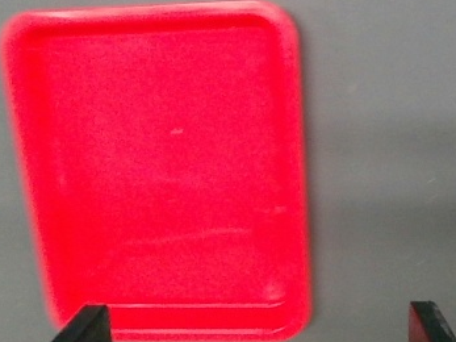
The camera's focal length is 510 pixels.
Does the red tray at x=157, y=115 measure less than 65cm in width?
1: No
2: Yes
2
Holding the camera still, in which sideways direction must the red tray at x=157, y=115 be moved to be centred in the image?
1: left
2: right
2
